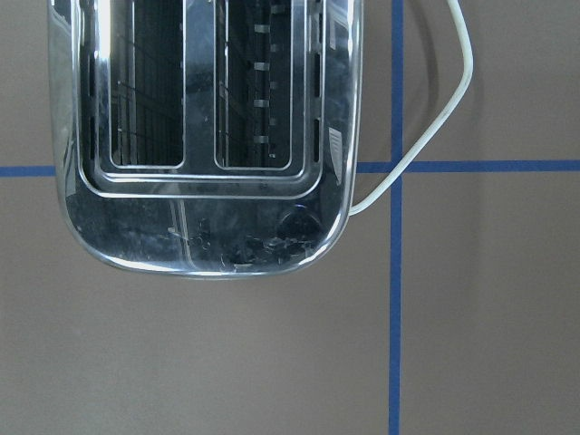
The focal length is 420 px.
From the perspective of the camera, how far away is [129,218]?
21.0cm

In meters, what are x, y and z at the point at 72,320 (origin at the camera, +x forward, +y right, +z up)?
(0.410, -0.212, -0.099)

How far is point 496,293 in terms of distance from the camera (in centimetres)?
38.3

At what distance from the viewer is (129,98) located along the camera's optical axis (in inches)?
9.15

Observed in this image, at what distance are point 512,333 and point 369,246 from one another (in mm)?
153

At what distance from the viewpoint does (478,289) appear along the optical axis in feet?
1.260

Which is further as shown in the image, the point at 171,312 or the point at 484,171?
the point at 171,312

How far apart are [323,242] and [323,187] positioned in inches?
1.07

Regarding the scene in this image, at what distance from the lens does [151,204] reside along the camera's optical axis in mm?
209

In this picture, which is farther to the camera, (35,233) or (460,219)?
(35,233)

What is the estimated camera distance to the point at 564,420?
1.272ft

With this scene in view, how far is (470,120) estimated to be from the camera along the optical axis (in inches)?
14.71

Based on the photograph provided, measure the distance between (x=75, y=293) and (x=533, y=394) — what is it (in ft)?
1.454

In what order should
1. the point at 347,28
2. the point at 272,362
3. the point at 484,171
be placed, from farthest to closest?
the point at 272,362
the point at 484,171
the point at 347,28

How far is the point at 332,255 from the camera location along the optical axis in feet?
1.280

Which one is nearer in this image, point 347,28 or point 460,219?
point 347,28

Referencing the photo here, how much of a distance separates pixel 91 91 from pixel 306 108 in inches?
4.27

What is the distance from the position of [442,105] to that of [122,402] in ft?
1.356

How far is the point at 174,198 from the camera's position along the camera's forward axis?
0.681 ft

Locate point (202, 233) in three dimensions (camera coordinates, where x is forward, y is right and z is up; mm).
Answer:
(208, -43, -7)

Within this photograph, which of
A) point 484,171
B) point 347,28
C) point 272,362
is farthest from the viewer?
point 272,362

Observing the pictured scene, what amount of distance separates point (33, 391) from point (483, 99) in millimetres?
511

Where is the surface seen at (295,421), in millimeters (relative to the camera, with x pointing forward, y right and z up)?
(403, 6, -194)
